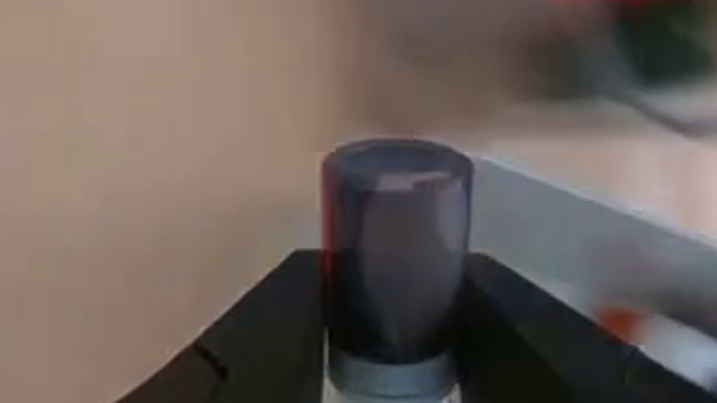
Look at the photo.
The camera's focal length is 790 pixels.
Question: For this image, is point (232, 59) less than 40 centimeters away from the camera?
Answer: yes

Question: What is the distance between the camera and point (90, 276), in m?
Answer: approximately 0.201 meters

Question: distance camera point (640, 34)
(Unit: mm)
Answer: approximately 211 millimeters

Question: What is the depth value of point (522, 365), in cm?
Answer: approximately 7.8 centimeters

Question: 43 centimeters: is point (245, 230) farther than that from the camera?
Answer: no

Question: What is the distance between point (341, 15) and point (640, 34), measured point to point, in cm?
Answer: approximately 8.6 centimeters

